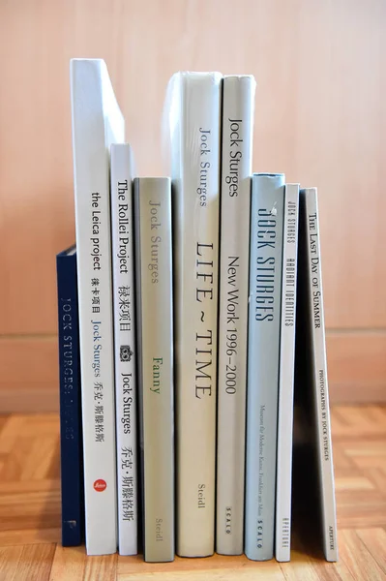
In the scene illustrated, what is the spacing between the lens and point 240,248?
0.46 m

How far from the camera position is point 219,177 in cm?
46

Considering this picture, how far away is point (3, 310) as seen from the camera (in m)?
0.81

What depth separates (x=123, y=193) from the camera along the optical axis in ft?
1.48

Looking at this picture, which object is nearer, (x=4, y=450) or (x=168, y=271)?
(x=168, y=271)

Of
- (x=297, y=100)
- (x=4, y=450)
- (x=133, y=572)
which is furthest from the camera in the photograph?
(x=297, y=100)

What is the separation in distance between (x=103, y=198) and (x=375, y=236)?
0.53m

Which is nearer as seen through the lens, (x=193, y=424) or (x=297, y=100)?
(x=193, y=424)

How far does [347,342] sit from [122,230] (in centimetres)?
52

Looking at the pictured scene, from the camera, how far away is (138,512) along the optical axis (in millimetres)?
494

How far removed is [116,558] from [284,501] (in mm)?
154

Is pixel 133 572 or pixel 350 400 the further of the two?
pixel 350 400

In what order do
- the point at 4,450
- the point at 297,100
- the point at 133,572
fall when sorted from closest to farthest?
1. the point at 133,572
2. the point at 4,450
3. the point at 297,100

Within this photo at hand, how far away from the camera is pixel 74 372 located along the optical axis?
18.9 inches

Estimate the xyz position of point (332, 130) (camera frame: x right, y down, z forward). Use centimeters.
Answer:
(21, -24, 82)

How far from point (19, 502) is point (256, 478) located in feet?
0.84

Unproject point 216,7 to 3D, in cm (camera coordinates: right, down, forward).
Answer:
(3, -40, 78)

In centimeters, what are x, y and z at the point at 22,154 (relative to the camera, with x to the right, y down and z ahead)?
(-24, -19, 78)

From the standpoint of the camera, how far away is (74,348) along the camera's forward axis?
478 mm

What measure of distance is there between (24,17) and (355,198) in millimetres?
543

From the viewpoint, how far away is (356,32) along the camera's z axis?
0.80 m

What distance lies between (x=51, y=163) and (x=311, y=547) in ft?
1.96

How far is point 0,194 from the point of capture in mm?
788
